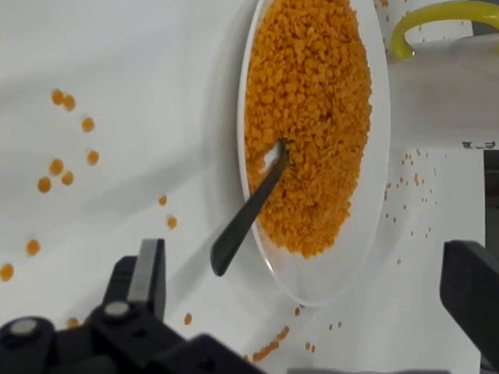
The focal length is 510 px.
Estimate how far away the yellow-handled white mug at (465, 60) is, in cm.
34.3
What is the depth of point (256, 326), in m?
0.252
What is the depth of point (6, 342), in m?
0.103
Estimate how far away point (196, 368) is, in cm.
8.9
